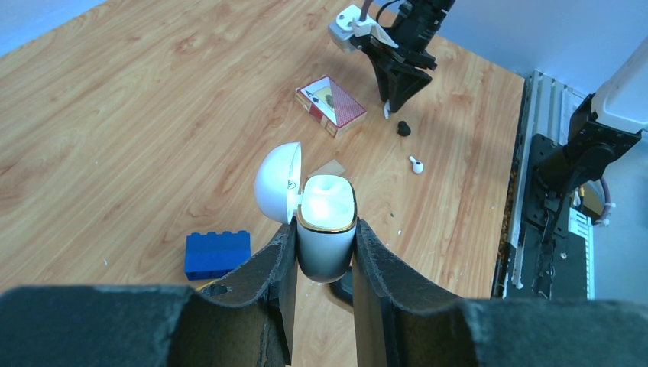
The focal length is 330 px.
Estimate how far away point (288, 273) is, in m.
0.099
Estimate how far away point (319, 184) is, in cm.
12.6
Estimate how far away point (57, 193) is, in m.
0.359
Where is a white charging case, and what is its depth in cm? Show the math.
Pixel: (322, 206)
Opposite edges: (273, 150), (349, 261)
Apparent size = sqrt((349 - 273)**2 + (261 - 150)**2) = 135 px
Actual size ~ 5.0 cm
Depth = focal length * actual size / apparent size = 330 * 5.0 / 135 = 12.2 cm
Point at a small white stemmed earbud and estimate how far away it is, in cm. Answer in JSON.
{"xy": [417, 166], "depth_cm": 48.8}
